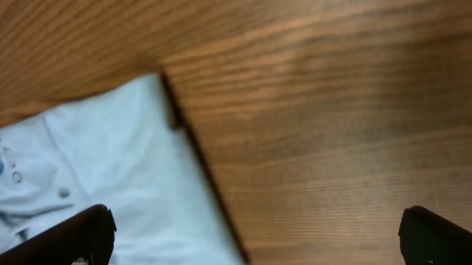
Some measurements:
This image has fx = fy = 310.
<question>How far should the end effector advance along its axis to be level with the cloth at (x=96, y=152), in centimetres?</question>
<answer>16.6 centimetres.</answer>
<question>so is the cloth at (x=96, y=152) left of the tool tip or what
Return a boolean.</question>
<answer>True</answer>
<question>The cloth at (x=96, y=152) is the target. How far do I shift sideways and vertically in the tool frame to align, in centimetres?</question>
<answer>Left 14.8 centimetres, down 8.1 centimetres.</answer>
